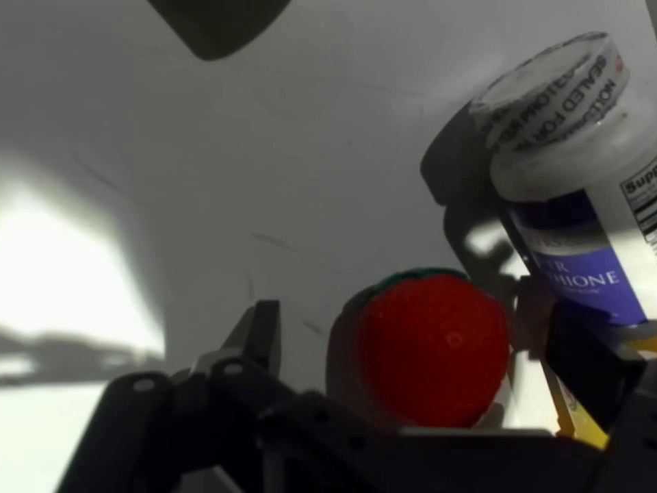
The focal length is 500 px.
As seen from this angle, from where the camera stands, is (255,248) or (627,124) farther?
(255,248)

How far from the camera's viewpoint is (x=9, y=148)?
136 millimetres

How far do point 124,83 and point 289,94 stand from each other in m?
0.046

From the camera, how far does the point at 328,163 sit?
15.9cm

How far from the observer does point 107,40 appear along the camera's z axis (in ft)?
0.447

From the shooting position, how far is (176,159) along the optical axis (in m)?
0.148

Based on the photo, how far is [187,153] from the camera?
0.486 feet

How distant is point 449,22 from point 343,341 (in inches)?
4.30

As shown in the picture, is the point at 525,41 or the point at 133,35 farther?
the point at 525,41

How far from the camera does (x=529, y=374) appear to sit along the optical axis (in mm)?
198

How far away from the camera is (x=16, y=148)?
0.137 metres

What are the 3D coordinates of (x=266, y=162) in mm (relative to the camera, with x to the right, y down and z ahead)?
(-19, -26, 154)

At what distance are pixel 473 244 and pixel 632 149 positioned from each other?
6.4 cm

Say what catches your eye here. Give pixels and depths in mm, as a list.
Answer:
- white bottle (608, 211): 129 mm
- red round toy (435, 348): 139 mm

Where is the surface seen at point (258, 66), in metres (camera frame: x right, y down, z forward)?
(-0.021, -0.053, 0.147)

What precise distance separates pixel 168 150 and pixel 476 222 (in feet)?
0.345

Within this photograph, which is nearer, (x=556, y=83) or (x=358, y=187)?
(x=556, y=83)

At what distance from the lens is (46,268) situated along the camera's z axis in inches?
5.75
